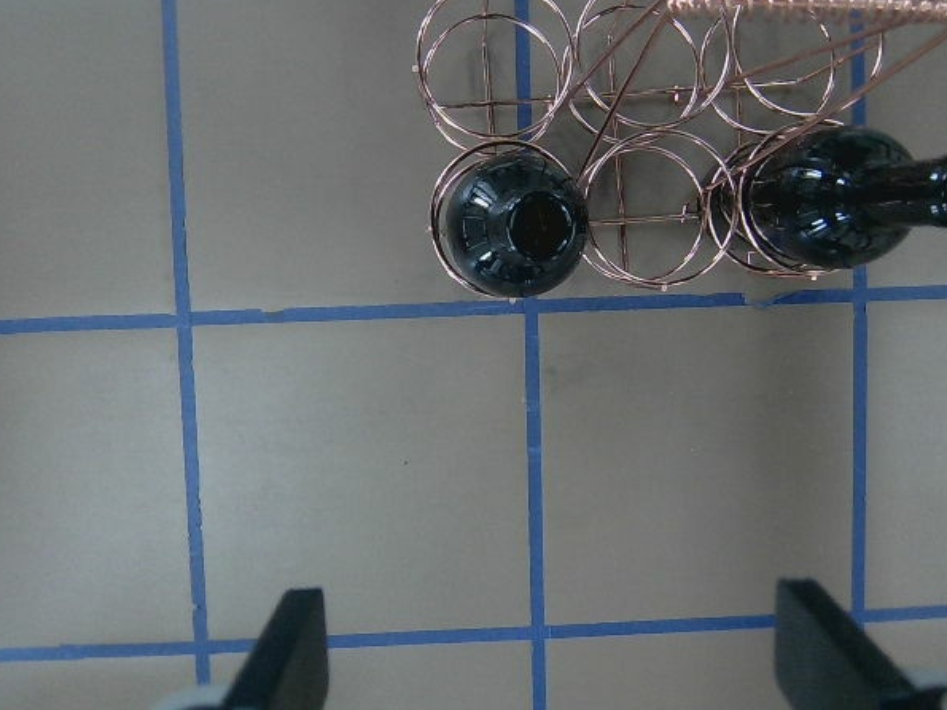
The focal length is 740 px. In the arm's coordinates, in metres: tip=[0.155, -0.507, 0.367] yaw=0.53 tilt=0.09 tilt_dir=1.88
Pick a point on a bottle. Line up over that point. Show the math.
Bottle: pixel (516, 220)
Spot straight below the gripper: (499, 404)
Offset right in the picture ≈ 0.000 m
Offset up in the picture ≈ 0.097 m
Picture right, in the arm's axes = (cos(yaw), sin(yaw)) = (cos(0.53), sin(0.53)) = (0.863, 0.506)
Picture up, in the arm's axes = (-sin(yaw), cos(yaw)) = (-0.506, 0.863)
Move = offset right × picture right + offset up × picture up = 0.000 × (0.863, 0.506) + 0.097 × (-0.506, 0.863) = (-0.049, 0.084) m
Target = tip + move = (0.155, -0.507) + (-0.049, 0.084) = (0.106, -0.423) m
Length of the move = √((-0.049)² + 0.084²) = 0.097 m
Lined up before moving (within 0.02 m)? 0.097 ≥ 0.02, so no
